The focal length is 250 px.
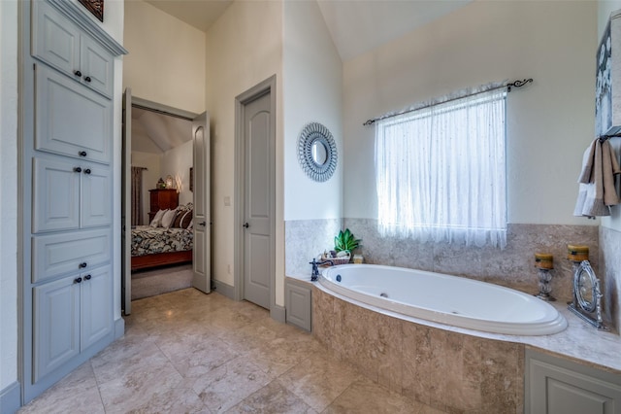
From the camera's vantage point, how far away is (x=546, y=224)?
1.92 meters

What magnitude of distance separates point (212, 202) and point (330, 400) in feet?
8.92

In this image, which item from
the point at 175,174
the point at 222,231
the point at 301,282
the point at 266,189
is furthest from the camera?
the point at 175,174

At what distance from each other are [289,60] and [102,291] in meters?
2.62

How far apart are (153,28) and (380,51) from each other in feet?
9.39

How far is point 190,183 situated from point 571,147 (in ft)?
21.2

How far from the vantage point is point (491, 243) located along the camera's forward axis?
210 cm

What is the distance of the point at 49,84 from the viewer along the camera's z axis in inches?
61.4

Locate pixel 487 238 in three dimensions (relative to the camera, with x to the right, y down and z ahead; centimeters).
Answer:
(150, 27, 212)

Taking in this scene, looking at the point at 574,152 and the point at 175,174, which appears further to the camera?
the point at 175,174

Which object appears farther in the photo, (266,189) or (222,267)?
(222,267)

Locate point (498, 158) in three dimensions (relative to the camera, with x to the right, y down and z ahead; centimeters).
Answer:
(154, -40, 206)

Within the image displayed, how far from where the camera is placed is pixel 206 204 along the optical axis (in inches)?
128

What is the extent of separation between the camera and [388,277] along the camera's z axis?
252 centimetres

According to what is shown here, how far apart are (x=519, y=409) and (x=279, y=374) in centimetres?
131

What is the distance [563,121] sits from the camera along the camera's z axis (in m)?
1.86

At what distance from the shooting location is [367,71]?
2982 mm

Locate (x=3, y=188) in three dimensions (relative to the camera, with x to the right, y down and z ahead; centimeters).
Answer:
(-166, -10, 135)

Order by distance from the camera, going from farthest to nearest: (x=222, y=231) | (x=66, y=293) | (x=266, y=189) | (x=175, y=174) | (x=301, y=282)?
(x=175, y=174)
(x=222, y=231)
(x=266, y=189)
(x=301, y=282)
(x=66, y=293)

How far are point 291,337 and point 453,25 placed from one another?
320 cm

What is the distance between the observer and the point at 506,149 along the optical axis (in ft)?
6.75

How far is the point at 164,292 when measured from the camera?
11.0 feet

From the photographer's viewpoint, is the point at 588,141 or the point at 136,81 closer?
the point at 588,141
